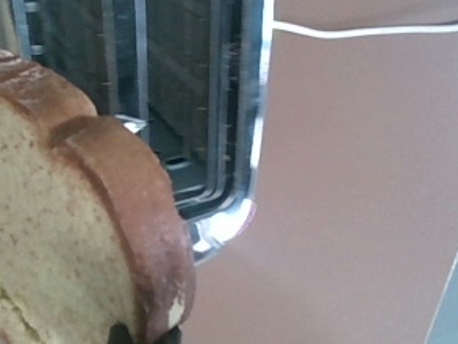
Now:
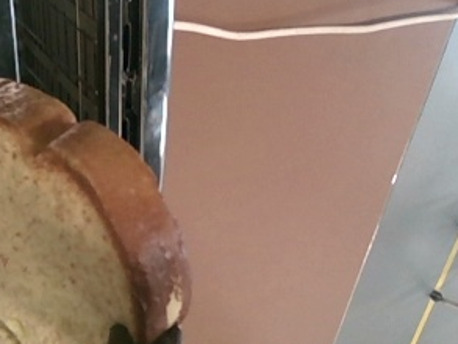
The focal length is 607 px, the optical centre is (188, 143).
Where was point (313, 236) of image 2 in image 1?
[398, 238]
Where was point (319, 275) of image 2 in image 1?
[405, 279]
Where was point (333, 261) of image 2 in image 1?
[420, 265]
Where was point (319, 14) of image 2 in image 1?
[403, 14]
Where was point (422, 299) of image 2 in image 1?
out of view
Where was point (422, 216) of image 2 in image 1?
out of view
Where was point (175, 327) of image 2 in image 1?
on the gripper
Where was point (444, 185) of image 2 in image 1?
out of view
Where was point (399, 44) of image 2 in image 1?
out of view
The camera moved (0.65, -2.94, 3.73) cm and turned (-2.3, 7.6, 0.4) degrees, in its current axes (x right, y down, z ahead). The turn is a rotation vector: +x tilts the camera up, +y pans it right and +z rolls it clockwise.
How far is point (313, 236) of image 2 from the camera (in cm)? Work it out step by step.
In image 1: (398, 238)
Lens distortion: small
Corrected for the turn = (398, 238) rotated by (2.3, -7.6, -0.4) degrees = (311, 209)
Parallax in y = 209 − 236 = -27 px
Pixels from centre = 209 − 143 = 66 px
Depth = (focal length × move down − pixels from centre × move ahead) / parallax = (607 × (-2.94) − 66 × 3.73) / (-27) = (-1784.58 − 246.18) / (-27) = -2030.76 / (-27) = 75.2 cm
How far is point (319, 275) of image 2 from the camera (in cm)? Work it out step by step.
In image 1: (405, 279)
Lens distortion: small
Corrected for the turn = (405, 279) rotated by (2.3, -7.6, -0.4) degrees = (317, 248)
Parallax in y = 248 − 275 = -27 px
Pixels from centre = 248 − 143 = 105 px
Depth = (focal length × move down − pixels from centre × move ahead) / parallax = (607 × (-2.94) − 105 × 3.73) / (-27) = (-1784.58 − 391.65) / (-27) = -2176.23 / (-27) = 80.6 cm
